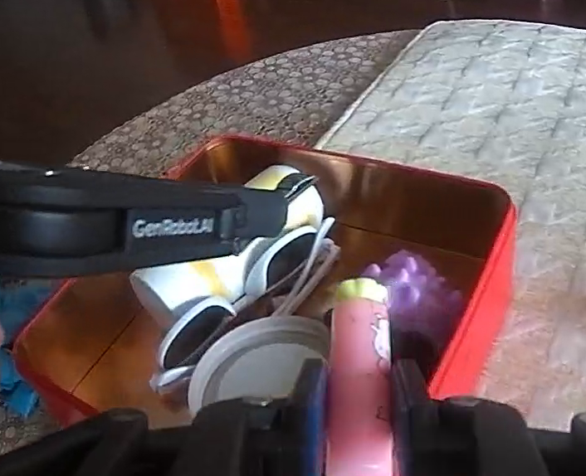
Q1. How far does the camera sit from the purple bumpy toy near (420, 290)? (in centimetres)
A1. 25.9 cm

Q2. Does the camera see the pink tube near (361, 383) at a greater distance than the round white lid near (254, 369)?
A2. no

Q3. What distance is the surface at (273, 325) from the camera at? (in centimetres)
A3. 29.1 cm

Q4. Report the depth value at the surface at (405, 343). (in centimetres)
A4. 25.4 cm

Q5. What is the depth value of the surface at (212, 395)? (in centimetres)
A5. 26.6 cm

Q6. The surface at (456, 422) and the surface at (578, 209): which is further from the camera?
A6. the surface at (578, 209)

